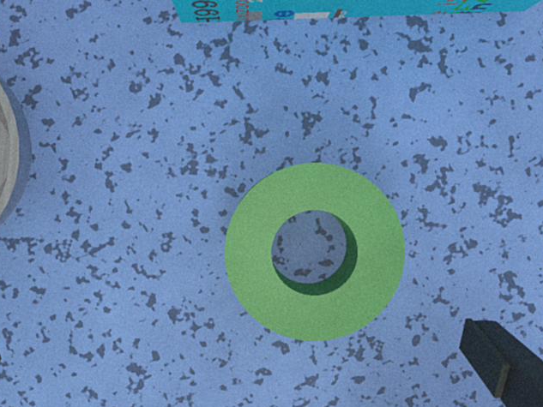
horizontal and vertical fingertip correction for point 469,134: Right by 9.6 centimeters, up by 2.6 centimeters
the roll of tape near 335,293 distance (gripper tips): 7.2 centimeters
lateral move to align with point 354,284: Right by 4.5 centimeters
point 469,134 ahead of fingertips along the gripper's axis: 9.1 centimeters
